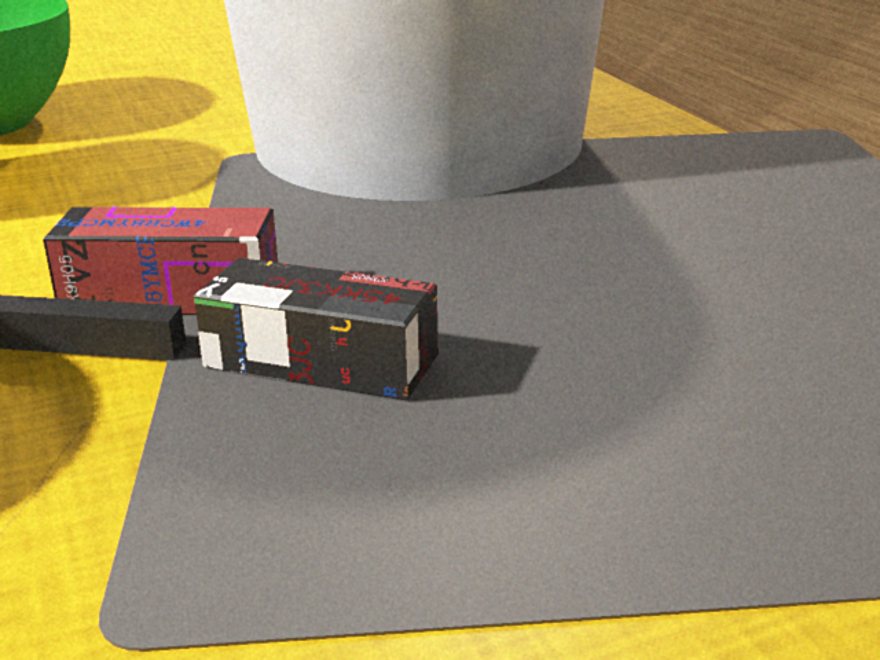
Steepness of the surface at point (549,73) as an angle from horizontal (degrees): 84
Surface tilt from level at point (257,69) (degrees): 84
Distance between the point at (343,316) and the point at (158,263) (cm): 7.2
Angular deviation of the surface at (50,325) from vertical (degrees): 0
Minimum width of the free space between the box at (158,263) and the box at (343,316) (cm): 0.7
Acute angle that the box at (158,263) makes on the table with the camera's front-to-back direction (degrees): 86
